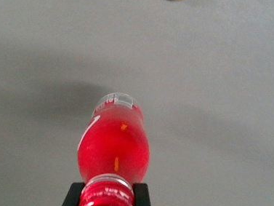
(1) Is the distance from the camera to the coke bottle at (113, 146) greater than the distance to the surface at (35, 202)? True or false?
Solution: False
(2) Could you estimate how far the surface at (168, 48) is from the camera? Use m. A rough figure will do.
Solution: I'd estimate 0.41 m.
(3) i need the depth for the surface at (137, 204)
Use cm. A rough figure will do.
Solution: The surface at (137, 204) sits about 13 cm away.
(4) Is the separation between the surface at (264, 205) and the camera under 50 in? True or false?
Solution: True
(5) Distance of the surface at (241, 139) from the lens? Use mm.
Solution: 454 mm from the camera.
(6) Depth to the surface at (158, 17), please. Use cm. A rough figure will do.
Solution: Roughly 39 cm.
